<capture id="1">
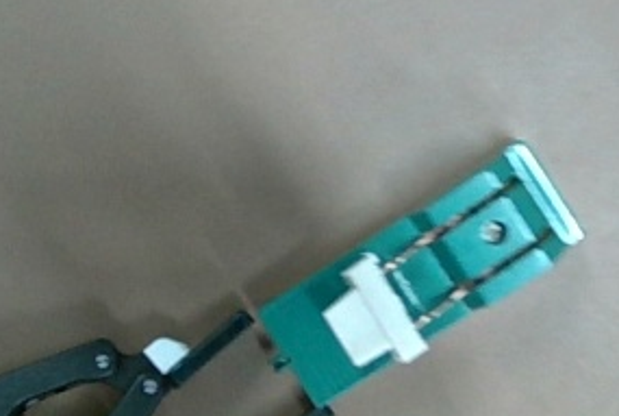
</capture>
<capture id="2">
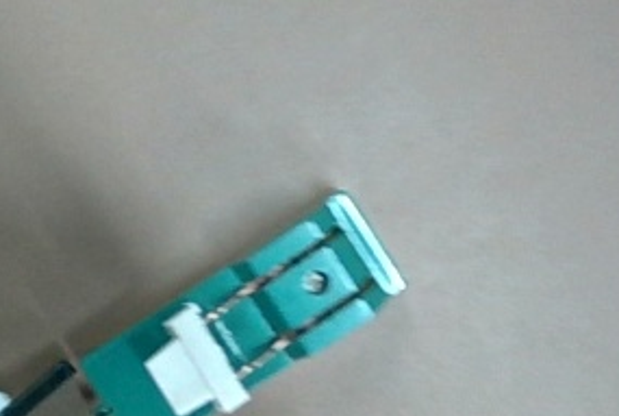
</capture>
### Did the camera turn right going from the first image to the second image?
yes

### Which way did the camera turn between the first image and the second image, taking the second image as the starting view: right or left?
left

